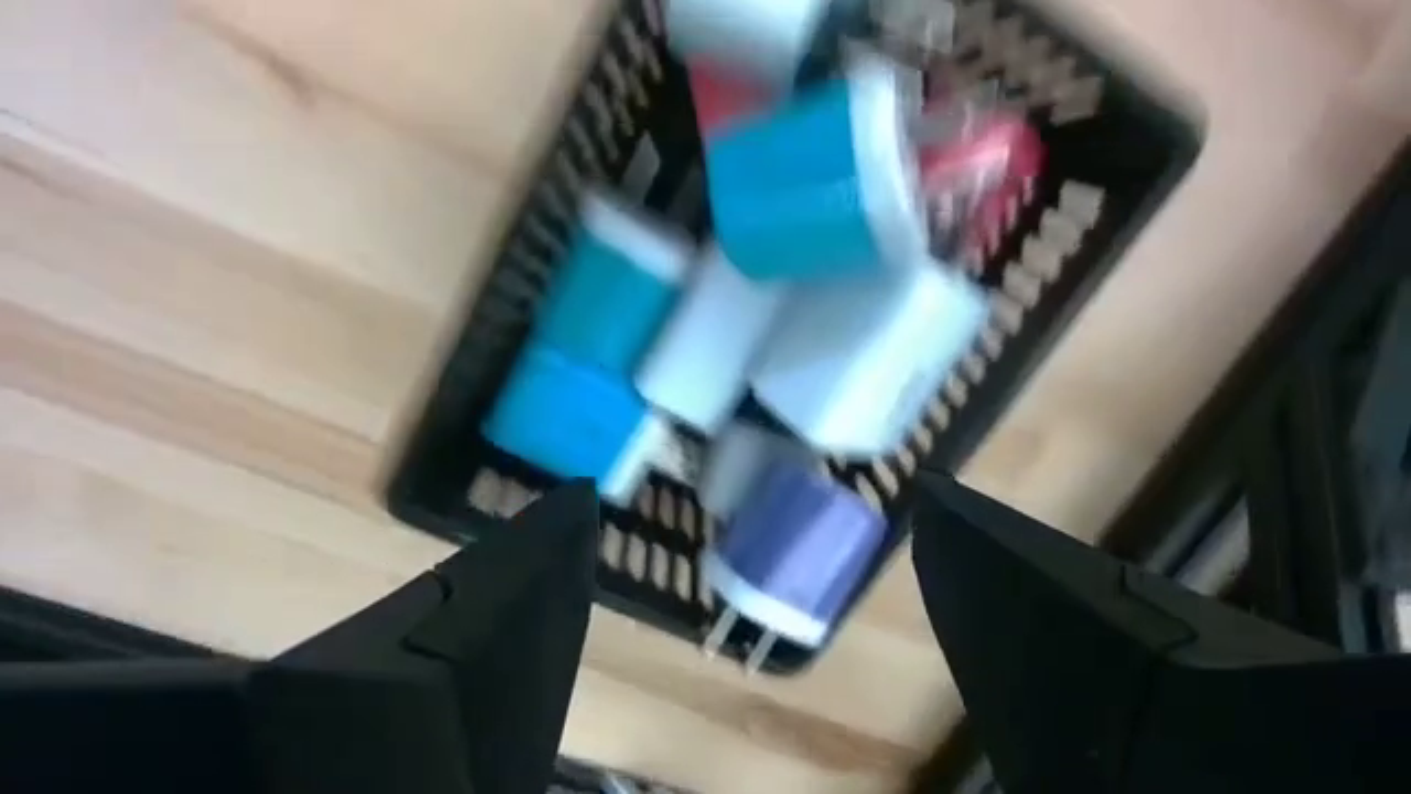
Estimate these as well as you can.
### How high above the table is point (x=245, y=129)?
about 0.0 inches

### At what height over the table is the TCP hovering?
about 4.0 inches

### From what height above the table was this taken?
about 7.7 inches

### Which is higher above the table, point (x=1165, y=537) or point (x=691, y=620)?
point (x=691, y=620)

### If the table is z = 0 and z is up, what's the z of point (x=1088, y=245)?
about 2.1 inches

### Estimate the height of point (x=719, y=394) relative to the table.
about 1.6 inches

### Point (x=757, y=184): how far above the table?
about 2.3 inches

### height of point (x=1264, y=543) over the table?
about 1.8 inches

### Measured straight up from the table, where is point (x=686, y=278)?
about 1.4 inches

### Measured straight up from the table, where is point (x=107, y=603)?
about 0.0 inches

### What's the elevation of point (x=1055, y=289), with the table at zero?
about 2.1 inches

